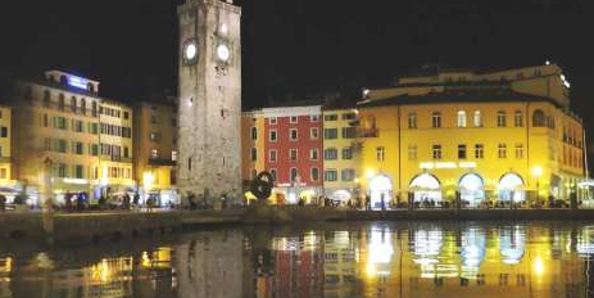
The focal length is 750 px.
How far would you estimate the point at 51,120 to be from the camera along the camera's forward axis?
7414 cm

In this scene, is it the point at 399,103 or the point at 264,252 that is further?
the point at 399,103

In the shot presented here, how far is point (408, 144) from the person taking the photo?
224 ft

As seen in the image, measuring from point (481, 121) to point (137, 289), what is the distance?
55.0 m

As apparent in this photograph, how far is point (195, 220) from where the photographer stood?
49.2 metres

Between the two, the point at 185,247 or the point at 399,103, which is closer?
the point at 185,247

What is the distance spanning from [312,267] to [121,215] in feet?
62.8

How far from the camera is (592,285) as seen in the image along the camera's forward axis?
47.3 feet

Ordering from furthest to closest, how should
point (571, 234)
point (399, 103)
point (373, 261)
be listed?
1. point (399, 103)
2. point (571, 234)
3. point (373, 261)

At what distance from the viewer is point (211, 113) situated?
74995 millimetres

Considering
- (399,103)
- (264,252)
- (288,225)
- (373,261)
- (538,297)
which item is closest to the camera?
(538,297)

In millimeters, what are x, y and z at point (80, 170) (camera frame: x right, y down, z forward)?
(-22168, 2202, 77932)

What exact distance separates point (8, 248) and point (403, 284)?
18.8 metres

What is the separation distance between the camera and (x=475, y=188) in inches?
2590

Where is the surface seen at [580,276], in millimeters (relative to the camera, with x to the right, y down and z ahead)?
(6257, 2814, 16127)

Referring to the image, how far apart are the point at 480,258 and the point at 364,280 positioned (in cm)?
621

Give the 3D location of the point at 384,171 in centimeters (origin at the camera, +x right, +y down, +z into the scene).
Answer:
(816, 210, 6958)

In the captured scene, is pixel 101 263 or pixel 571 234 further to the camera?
pixel 571 234

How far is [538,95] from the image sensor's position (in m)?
67.7

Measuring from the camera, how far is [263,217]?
54171mm

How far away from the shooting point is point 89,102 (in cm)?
7931

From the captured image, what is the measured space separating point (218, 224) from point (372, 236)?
18939mm

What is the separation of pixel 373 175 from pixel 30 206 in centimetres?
3028
